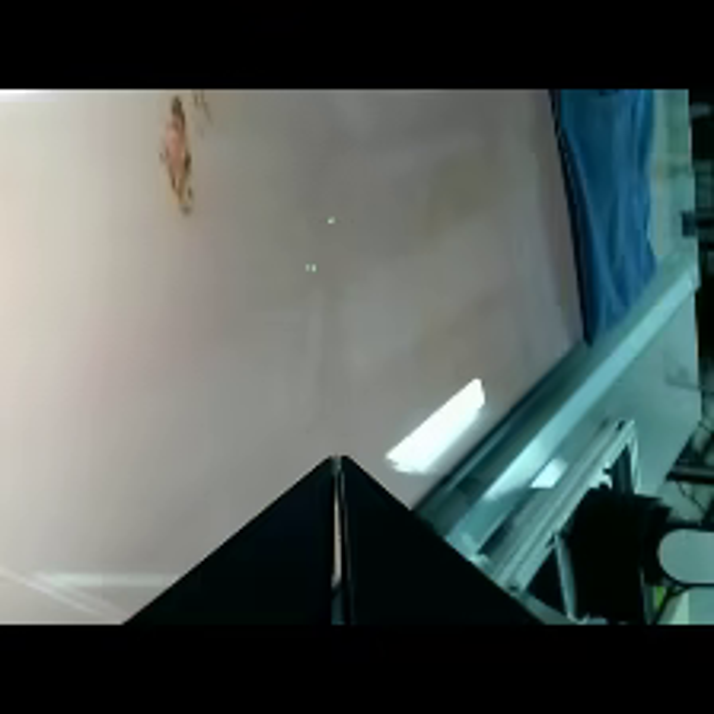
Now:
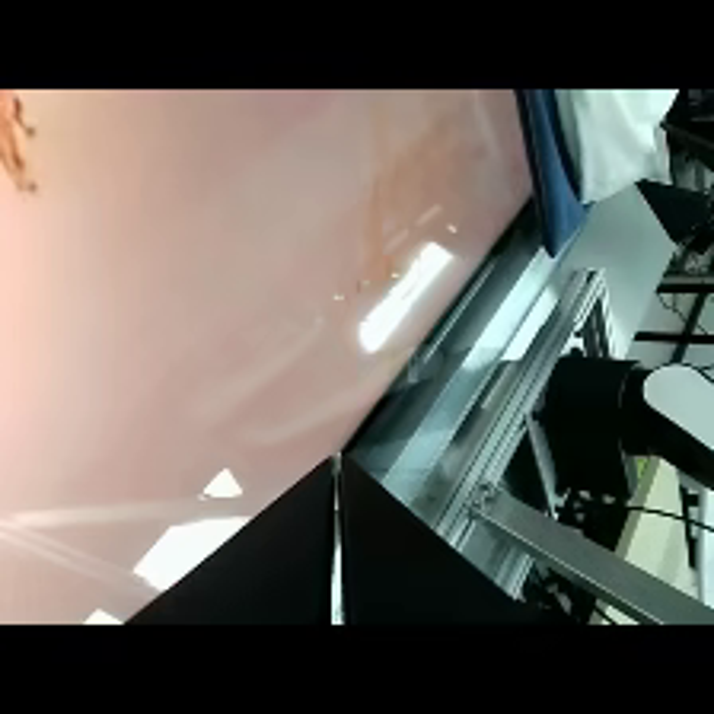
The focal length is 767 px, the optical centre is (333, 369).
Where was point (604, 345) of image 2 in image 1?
[630, 488]
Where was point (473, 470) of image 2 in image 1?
[503, 574]
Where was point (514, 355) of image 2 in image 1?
[545, 483]
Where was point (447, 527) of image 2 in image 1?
hidden
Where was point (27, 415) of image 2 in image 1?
[173, 420]
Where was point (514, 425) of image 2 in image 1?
[543, 541]
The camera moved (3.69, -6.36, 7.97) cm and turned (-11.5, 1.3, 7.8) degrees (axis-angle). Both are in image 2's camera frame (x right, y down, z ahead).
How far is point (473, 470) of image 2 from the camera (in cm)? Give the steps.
Same point in image 1: (503, 574)
Lens distortion: small
Without the rotation = (503, 574) rotated by (11.5, -1.3, -7.8) degrees = (495, 393)
Disparity in y = 393 - 470 = -77 px
Pixels from centre = 393 - 369 = 24 px
Depth = (focal length * move down - pixels from centre * move ahead) / disparity = (767 * (-6.36) - 24 * 7.97) / (-77) = (-4878.12 - 191.28) / (-77) = -5069.4 / (-77) = 65.8 cm
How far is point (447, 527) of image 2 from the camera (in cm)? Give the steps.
Same point in image 1: hidden, so can't triangulate
Depth by eye ~ 63.6 cm
